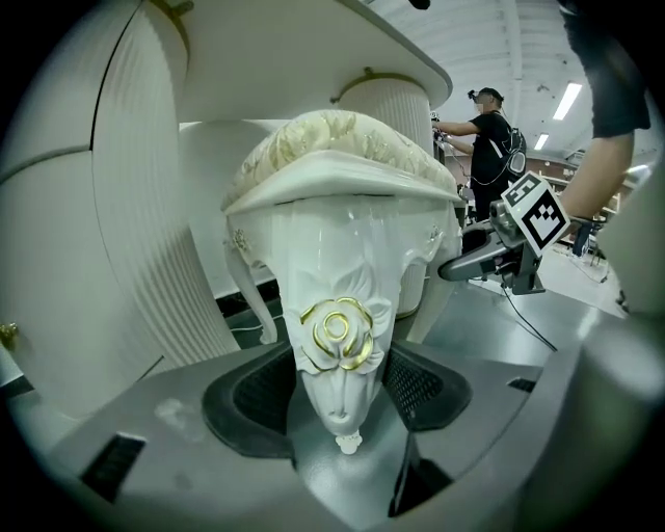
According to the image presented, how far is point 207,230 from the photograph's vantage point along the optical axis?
40.6 centimetres

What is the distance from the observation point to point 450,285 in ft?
0.681

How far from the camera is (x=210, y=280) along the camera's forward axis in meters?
0.453

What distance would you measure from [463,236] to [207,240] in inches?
25.65

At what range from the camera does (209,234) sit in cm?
41.4

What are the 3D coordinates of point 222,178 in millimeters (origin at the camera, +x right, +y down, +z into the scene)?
(-345, -271, 386)

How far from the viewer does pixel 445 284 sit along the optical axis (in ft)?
0.681

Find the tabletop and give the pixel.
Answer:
(311, 62)

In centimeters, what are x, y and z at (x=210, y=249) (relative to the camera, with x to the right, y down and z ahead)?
(-40.2, -5.1, 42.9)

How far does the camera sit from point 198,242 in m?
0.399

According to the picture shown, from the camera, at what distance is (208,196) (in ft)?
1.238

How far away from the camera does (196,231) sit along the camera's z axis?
38.5cm
